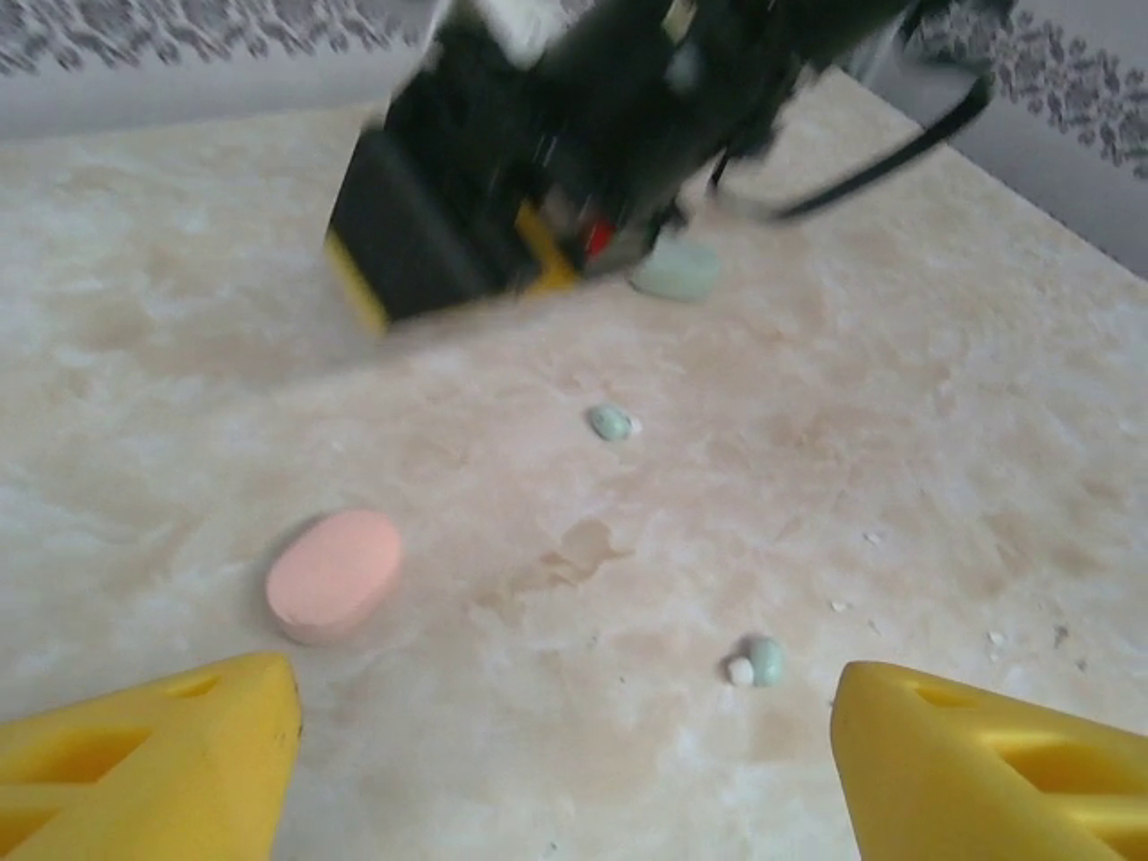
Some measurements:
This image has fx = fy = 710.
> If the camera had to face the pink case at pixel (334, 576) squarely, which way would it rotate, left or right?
left
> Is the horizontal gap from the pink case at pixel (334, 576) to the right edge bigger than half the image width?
yes
